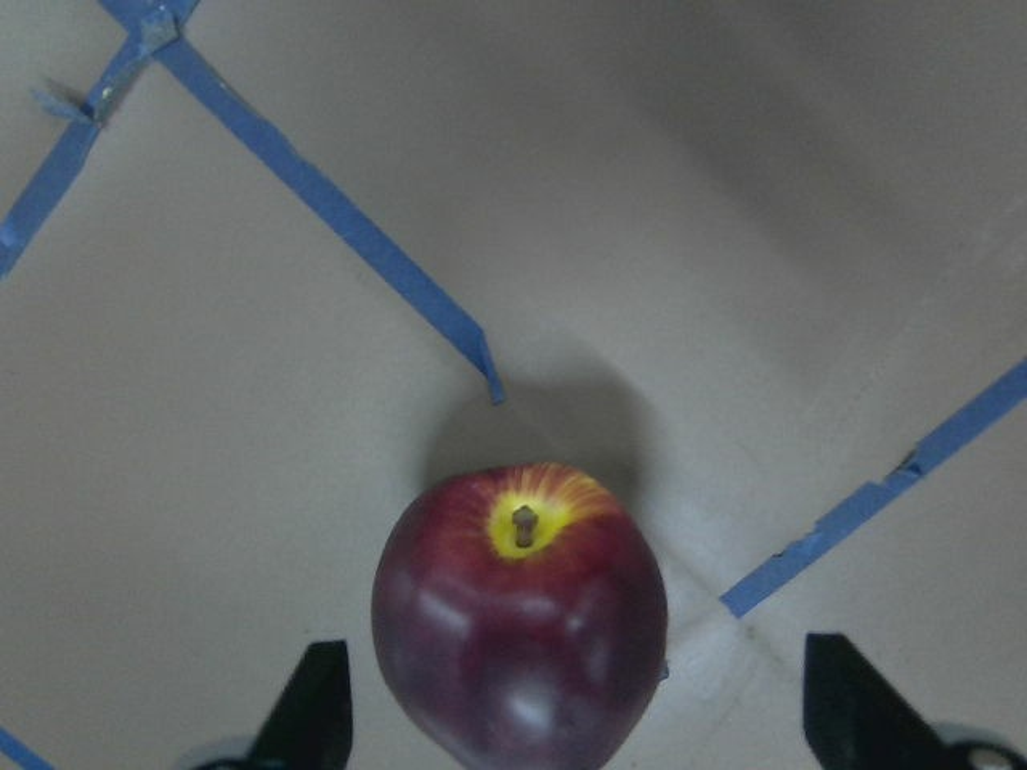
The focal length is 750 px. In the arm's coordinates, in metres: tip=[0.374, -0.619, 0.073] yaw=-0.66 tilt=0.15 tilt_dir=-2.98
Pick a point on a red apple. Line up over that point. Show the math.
Red apple: pixel (519, 605)
Where the gripper would land: (572, 638)
Error right in the image: about -0.011 m
Error up in the image: about 0.006 m
Image right, in the arm's axes = (cos(yaw), sin(yaw)) = (cos(-0.66), sin(-0.66)) = (0.790, -0.613)
Image up, in the arm's axes = (-sin(yaw), cos(yaw)) = (0.613, 0.790)
Move = error right * image right + error up * image up = -0.011 * (0.790, -0.613) + 0.006 * (0.613, 0.790) = (-0.005, 0.011) m
Goal = tip + move = (0.374, -0.619) + (-0.005, 0.011) = (0.369, -0.608) m
Length of the move = sqrt((-0.005)^2 + 0.011^2) = 0.012 m
Already lined up (within 0.02 m)? 0.012 < 0.02, so yes
